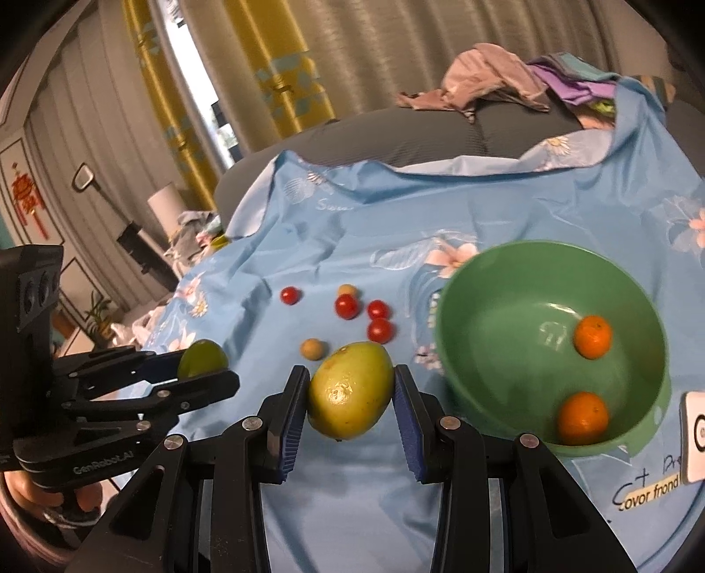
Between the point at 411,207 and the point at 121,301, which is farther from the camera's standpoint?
the point at 121,301

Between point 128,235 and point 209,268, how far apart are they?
0.955 metres

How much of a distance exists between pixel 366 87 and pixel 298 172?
54.5 centimetres

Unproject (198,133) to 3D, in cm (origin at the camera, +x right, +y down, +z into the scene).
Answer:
(-65.7, -72.6, 86.6)

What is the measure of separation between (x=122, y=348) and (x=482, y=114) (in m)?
0.736

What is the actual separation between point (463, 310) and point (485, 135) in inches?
19.43

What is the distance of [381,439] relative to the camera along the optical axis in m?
0.210

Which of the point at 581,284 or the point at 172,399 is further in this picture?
the point at 581,284

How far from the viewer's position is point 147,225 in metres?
1.251

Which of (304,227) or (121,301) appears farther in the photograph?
(121,301)

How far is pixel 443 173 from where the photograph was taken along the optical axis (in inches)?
20.34

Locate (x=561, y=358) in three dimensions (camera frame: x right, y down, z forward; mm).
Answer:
(203, 54, 201)

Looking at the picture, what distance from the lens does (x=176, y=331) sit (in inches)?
18.08

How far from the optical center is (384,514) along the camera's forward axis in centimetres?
15.9

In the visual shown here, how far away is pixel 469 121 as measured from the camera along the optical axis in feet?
1.573

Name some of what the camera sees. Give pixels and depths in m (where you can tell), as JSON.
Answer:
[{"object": "yellow-green mango", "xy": [350, 390], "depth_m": 0.100}, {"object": "bowl", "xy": [480, 287], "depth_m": 0.242}, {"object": "white card", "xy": [694, 437]}]

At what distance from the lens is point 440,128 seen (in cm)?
50.5

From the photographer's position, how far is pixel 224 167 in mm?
1008
